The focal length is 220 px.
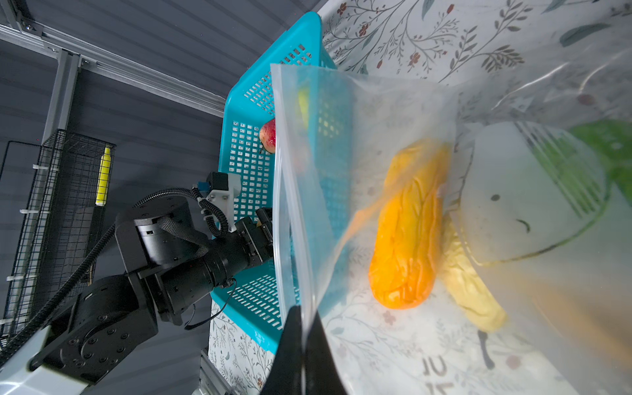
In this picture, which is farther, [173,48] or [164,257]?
[173,48]

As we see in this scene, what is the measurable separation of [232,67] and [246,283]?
0.55m

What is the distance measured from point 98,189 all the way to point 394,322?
563 millimetres

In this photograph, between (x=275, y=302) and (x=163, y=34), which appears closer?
(x=275, y=302)

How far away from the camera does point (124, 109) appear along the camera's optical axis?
60.7 cm

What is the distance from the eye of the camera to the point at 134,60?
1.956 feet

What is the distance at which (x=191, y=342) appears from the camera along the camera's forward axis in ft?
2.13

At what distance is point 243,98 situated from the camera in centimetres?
40.9

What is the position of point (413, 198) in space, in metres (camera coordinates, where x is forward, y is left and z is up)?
(0.163, -0.080, -0.004)

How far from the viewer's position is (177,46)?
0.55 meters

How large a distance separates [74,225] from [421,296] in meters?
0.71

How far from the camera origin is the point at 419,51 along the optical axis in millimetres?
255

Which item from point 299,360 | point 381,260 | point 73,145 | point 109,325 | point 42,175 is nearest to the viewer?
point 299,360

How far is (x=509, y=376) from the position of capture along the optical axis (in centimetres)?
16.7

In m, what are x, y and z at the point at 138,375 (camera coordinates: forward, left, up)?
(0.566, 0.425, -0.440)

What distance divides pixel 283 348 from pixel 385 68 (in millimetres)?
312

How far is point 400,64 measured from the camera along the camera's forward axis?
0.890 feet

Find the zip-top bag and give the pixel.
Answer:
[376, 119]
